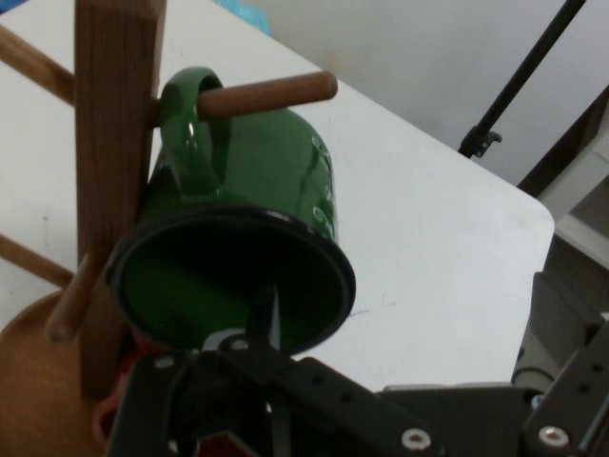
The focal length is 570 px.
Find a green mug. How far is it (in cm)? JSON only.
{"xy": [238, 216], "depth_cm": 18.2}
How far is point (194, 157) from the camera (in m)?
0.180
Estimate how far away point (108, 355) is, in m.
0.319
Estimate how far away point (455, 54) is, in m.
1.018
